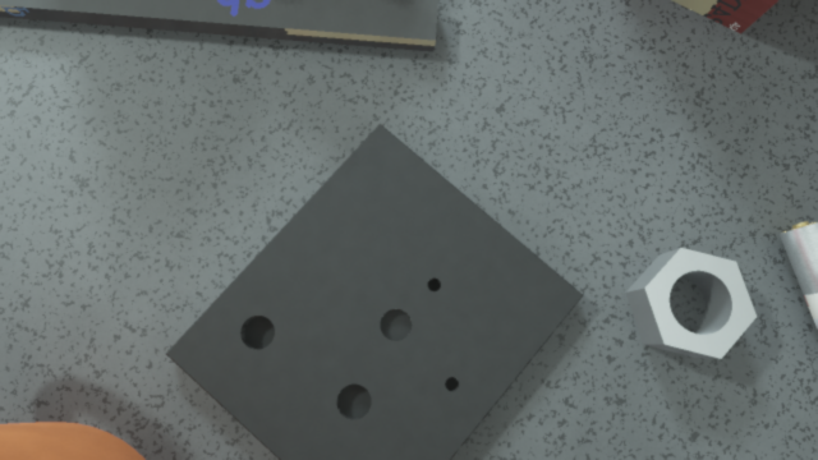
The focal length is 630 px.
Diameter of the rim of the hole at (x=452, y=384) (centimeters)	0.5
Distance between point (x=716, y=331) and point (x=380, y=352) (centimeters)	10.8
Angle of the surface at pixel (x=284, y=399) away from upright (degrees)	90
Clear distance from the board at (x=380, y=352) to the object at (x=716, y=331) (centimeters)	1.7
